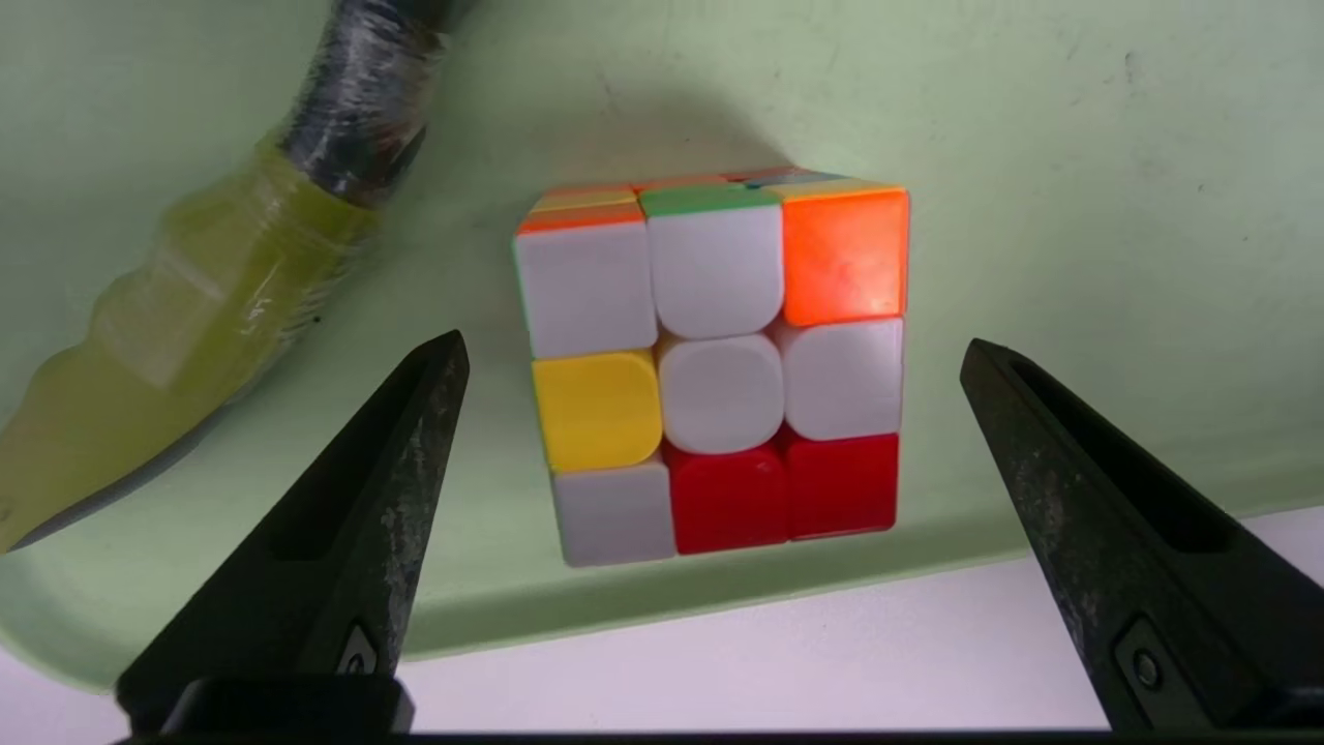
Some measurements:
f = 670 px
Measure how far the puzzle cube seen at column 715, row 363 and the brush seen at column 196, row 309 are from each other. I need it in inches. ~3.5 inches
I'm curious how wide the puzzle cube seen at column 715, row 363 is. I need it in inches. ~0.7 inches
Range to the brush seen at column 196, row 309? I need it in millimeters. ~112 millimeters
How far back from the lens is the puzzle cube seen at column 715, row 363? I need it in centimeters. ~9.6 centimeters
